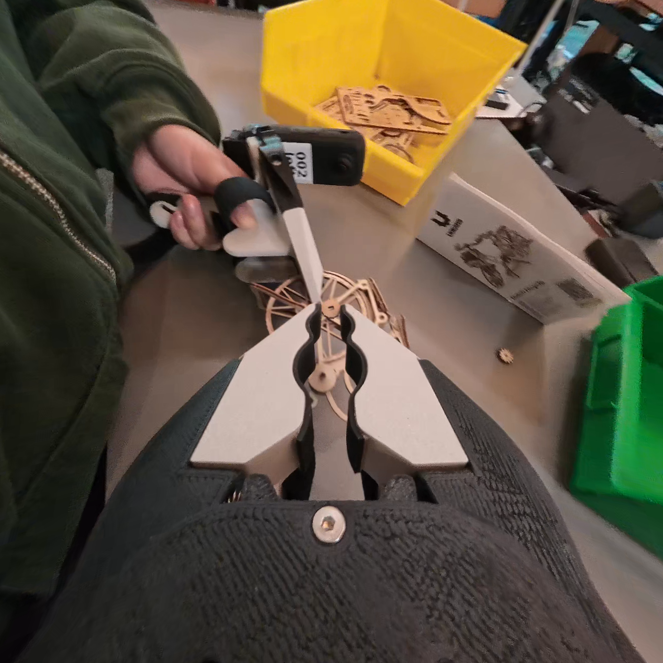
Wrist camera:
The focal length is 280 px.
The small wooden gear @ column 505, row 356 sits 26 centimetres from the camera.
The 3D distance between point column 51, row 233 and the green bin @ column 627, row 394 comes to 37 centimetres.
The depth of the table @ column 430, row 287 is 29 centimetres.
In camera coordinates, the yellow bin @ column 323, row 54 has a depth of 34 centimetres.
In camera coordinates, the model @ column 322, row 379 has a depth of 16 centimetres.
The direct distance between the model @ column 322, row 379 and the table @ column 430, row 287 works out to 18 centimetres.
A straight line from the printed box @ column 502, row 258 to the small wooden gear @ column 505, row 356 would be 9 centimetres long.
Measured point to point, point column 10, row 297 and the yellow bin @ column 323, row 54 are 42 centimetres apart.
